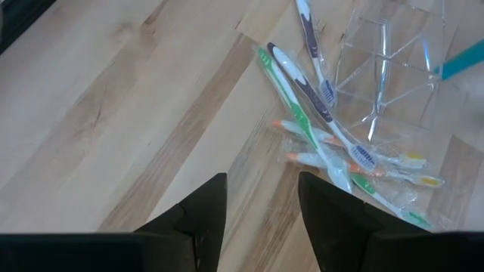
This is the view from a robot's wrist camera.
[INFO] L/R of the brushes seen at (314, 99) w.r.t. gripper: right
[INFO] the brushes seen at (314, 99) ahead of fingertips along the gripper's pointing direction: 7.0 in
